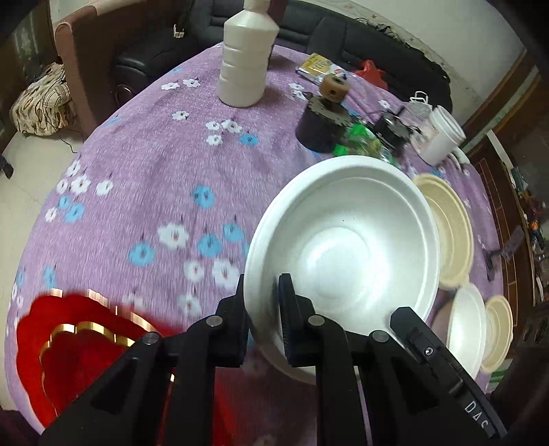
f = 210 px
**Question:** Can you tell how far pixel (x=159, y=212) is from the camera (centimeters)? Use a full sentence.
**Answer:** The camera sees pixel (x=159, y=212) at a depth of 17.8 cm.

**Question:** How much distance separates the camera from pixel (x=116, y=179) (centimeters)? Use a full sentence.
**Answer:** The range from the camera to pixel (x=116, y=179) is 17.5 cm.

**Question:** Calculate the distance from pixel (x=118, y=187) to pixel (x=116, y=179). Give it in centimeters. Use a full sentence.
**Answer:** A straight line from pixel (x=118, y=187) to pixel (x=116, y=179) would be 1.1 cm long.

